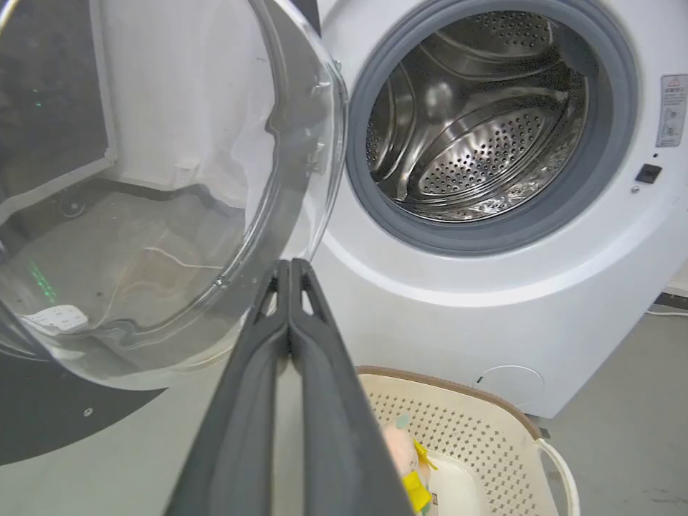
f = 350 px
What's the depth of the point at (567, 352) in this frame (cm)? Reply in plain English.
From the viewpoint of this photo, the point at (567, 352) is 59.6 cm away.
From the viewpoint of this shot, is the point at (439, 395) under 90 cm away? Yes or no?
yes
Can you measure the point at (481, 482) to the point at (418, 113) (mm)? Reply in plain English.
The point at (481, 482) and the point at (418, 113) sit about 709 mm from each other.
